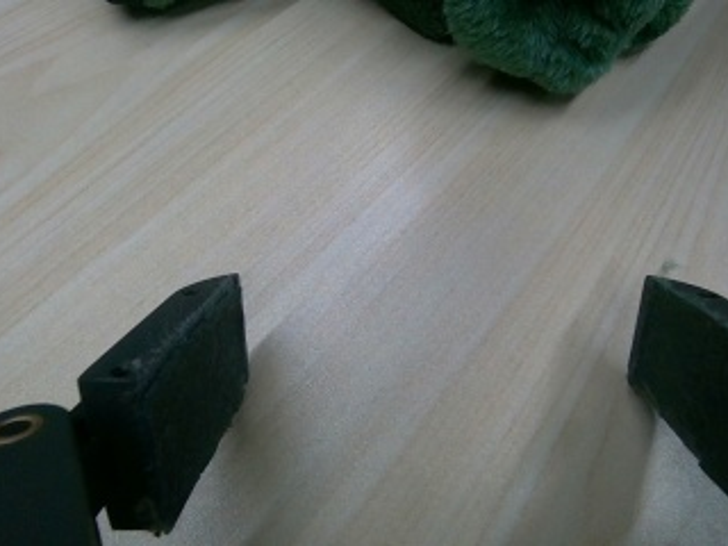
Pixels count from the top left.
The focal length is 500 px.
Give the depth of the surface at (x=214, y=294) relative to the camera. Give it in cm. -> 8.2 cm.
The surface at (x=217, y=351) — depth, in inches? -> 3.1 in.
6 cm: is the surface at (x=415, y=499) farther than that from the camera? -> Yes.
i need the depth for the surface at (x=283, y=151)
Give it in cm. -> 13.4 cm.
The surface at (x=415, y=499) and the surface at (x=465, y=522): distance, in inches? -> 0.4 in.
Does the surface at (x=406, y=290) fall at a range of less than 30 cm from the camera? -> Yes.
